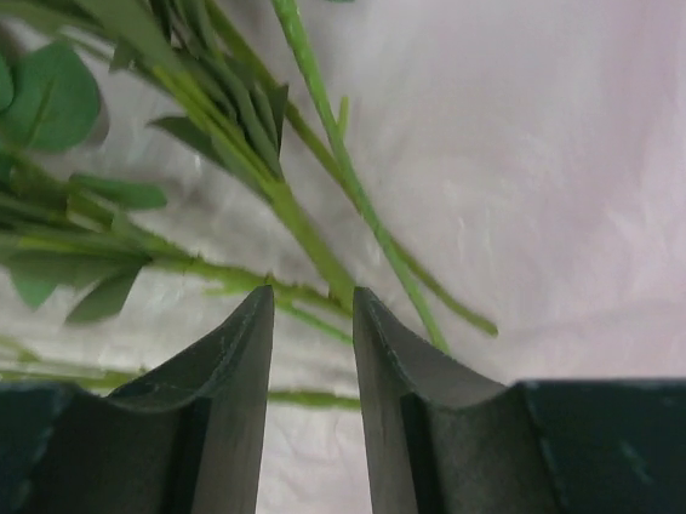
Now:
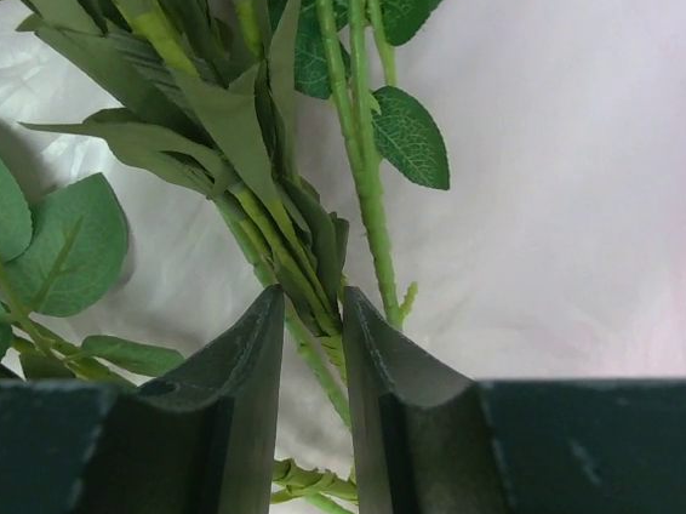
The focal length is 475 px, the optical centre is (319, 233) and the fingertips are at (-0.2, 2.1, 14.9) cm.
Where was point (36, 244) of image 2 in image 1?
[19, 97]
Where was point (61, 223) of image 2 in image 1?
[37, 80]
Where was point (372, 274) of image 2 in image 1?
[307, 96]
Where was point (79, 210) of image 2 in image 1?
[51, 69]
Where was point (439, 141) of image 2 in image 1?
out of view
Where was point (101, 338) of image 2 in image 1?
[86, 172]
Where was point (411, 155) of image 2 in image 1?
out of view
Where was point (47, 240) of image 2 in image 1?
[28, 94]
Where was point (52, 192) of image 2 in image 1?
[27, 54]
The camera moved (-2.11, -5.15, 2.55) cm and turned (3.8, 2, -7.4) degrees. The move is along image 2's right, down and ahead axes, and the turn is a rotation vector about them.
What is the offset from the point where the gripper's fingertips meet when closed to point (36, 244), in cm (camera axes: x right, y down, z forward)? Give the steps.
In image 1: (19, 97)
Lens distortion: small
Corrected for the turn = (19, 97) rotated by (-3.8, -2, 7.4) degrees = (20, 89)
Disparity in y = 89 - 244 = -155 px
Pixels from centre = 89 - 233 = -144 px
Depth = (focal length × move down - pixels from centre × move ahead) / disparity = (475 × (-5.15) - (-144) × 2.55) / (-155) = (-2446.25 - (-367.2)) / (-155) = -2079.05 / (-155) = 13.4 cm
Right of the camera = (x - centre x) × depth / focal length = (36 - 319) × 13.4 / 475 = -8.0 cm
Down from the camera = (y - centre y) × depth / focal length = (244 - 233) × 13.4 / 475 = 0.3 cm
From the fingertips = (right, down, depth) - fingertips = (-8.0, 0.3, 13.4) - (-0.2, 2.1, 14.9) = (-7.8, -1.8, -1.5) cm
Would closing now pinch that exact spot? no
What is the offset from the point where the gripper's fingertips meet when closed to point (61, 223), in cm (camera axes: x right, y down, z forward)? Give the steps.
In image 1: (37, 80)
Lens distortion: small
Corrected for the turn = (37, 80) rotated by (-3.8, -2, 7.4) degrees = (41, 75)
Disparity in y = 75 - 223 = -148 px
Pixels from centre = 75 - 233 = -158 px
Depth = (focal length × move down - pixels from centre × move ahead) / disparity = (475 × (-5.15) - (-158) × 2.55) / (-148) = (-2446.25 - (-402.9)) / (-148) = -2043.35 / (-148) = 13.8 cm
Right of the camera = (x - centre x) × depth / focal length = (61 - 319) × 13.8 / 475 = -7.5 cm
Down from the camera = (y - centre y) × depth / focal length = (223 - 233) × 13.8 / 475 = -0.3 cm
From the fingertips = (right, down, depth) - fingertips = (-7.5, -0.3, 13.8) - (-0.2, 2.1, 14.9) = (-7.3, -2.4, -1.1) cm
Would closing now pinch that exact spot? no
